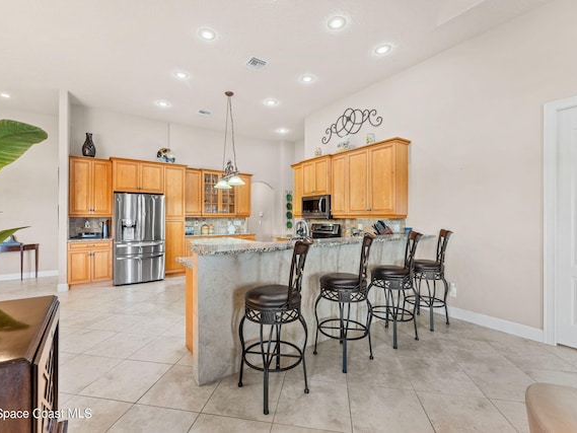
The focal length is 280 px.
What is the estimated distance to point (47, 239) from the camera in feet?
18.3

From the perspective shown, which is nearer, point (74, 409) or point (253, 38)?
point (74, 409)

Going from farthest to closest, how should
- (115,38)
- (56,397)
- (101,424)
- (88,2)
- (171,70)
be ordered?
1. (171,70)
2. (115,38)
3. (88,2)
4. (101,424)
5. (56,397)

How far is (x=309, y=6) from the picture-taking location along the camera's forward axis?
2.81 metres

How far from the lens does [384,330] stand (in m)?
3.11

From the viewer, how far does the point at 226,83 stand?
4354 millimetres

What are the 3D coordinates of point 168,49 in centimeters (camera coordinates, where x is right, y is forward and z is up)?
(-150, 343, 209)

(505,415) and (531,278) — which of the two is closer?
(505,415)

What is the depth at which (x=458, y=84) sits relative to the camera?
3.48 metres

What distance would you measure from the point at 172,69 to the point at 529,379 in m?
5.12

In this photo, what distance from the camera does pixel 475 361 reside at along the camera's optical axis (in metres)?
2.45

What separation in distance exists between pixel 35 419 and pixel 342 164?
14.8 feet

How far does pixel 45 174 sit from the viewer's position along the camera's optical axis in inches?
216

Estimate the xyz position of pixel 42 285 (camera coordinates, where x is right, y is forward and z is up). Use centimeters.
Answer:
(-446, 487, -125)

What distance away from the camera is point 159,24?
301cm

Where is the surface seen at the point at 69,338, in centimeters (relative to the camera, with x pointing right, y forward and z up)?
(-224, 276, -124)

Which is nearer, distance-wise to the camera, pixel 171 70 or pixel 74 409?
pixel 74 409

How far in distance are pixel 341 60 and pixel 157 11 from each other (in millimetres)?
2264

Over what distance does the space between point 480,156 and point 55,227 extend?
7.51 metres

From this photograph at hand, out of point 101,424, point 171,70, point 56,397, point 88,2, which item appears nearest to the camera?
point 56,397

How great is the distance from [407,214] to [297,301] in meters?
2.70

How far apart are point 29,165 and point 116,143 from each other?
1741mm

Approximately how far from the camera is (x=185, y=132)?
20.5 ft
